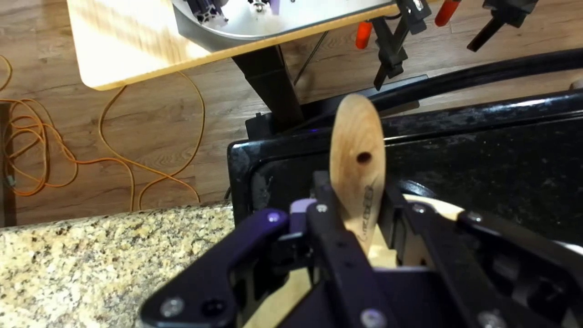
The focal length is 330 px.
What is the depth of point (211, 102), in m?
1.317
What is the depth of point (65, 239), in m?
0.433
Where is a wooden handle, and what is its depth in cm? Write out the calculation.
Position in the image: (357, 148)
Opposite edges: (330, 172), (385, 175)
Size in the image = √((385 - 330)² + (175 - 172)²) = 55 px
Real size ≈ 2.4 cm
Distance from the camera = focal length × real size / size in the image = 330 × 2.4 / 55 = 14.4 cm
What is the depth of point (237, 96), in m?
1.309
